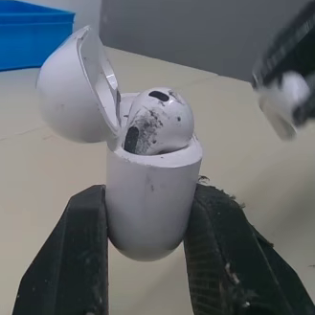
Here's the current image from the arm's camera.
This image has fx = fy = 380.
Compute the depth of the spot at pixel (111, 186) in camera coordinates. Roughly 0.079 metres.
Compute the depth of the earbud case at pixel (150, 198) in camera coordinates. Roughly 0.075 metres.
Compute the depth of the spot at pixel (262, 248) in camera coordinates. Roughly 0.070 metres.
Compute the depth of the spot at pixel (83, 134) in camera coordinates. Roughly 0.077 metres.
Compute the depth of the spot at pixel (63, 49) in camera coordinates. Roughly 0.075 metres.
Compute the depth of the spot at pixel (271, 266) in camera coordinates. Roughly 0.067 metres.
